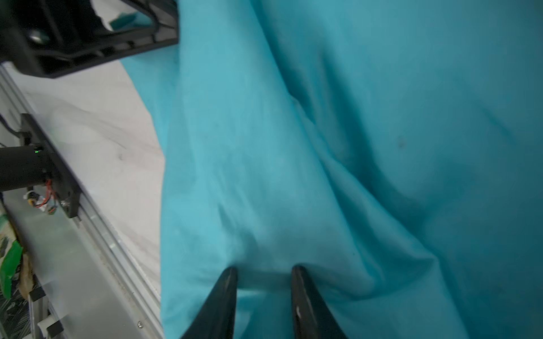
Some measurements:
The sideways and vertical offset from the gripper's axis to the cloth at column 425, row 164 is 7.4 cm to the right and 5.0 cm up.
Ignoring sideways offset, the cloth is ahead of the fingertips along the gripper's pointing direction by 1.8 cm.
